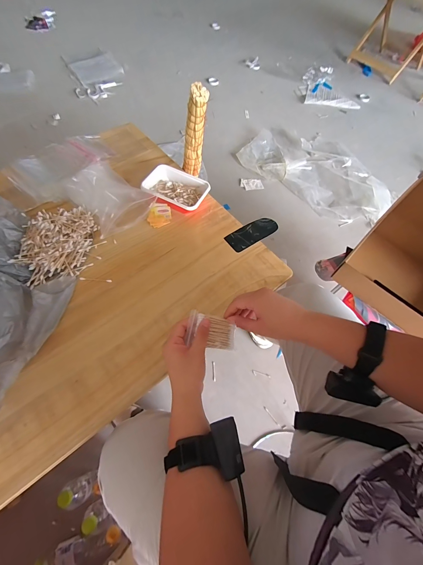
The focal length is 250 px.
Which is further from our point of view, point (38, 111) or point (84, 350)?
point (38, 111)

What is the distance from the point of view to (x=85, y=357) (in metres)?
0.498

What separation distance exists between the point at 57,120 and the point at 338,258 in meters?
1.807

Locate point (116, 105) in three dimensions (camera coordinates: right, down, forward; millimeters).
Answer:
(-626, -1165, 1677)

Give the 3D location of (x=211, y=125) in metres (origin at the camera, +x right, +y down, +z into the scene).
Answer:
(0.002, -1.091, 1.763)

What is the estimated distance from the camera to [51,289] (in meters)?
0.536

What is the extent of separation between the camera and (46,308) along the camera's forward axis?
49.4cm

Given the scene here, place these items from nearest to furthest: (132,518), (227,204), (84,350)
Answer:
1. (132,518)
2. (84,350)
3. (227,204)

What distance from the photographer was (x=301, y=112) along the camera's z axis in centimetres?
173.0

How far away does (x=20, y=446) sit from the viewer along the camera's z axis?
43.0 centimetres

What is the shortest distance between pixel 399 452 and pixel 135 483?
14.97 inches

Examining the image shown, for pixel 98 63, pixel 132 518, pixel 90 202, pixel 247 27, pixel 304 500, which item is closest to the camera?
pixel 304 500

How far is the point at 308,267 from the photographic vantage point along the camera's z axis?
1.262 m

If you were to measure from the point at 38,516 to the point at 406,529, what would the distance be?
3.176ft

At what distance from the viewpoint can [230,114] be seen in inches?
70.83

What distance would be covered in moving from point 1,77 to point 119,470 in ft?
8.007

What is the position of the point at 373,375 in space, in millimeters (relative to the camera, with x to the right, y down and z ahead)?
(227, 130, 355)

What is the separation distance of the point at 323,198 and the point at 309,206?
108 millimetres

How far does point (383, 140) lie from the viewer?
1.622 meters

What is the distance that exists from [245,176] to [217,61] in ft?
3.761

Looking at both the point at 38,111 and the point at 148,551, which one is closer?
the point at 148,551

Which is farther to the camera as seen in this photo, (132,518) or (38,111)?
(38,111)

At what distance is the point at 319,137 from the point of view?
1627 mm
